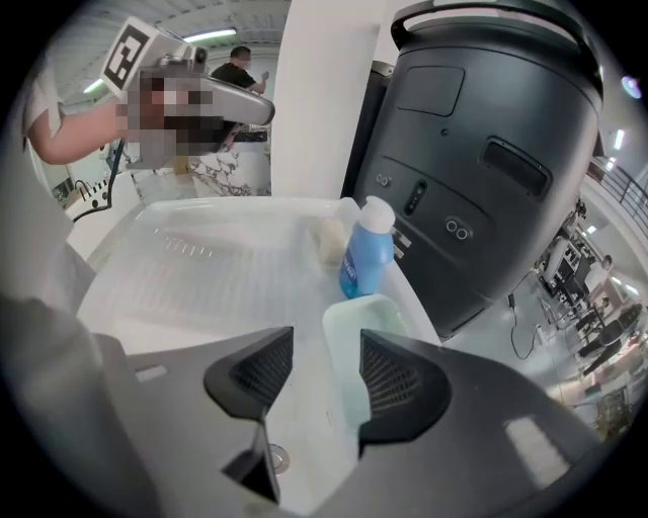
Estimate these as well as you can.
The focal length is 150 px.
Depth reading at the blue bottle located at (366, 253), in m? Answer in JSON. -> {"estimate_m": 0.131}
Depth reading at the pale green dish located at (352, 354), in m? Answer in JSON. -> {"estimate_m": 0.138}
Depth reading at point (351, 348), in m? Answer in JSON. -> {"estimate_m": 0.140}
Depth reading at point (435, 288), in m? Answer in JSON. -> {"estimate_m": 0.316}
Depth reading at point (321, 294), in m? Answer in JSON. -> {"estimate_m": 0.187}
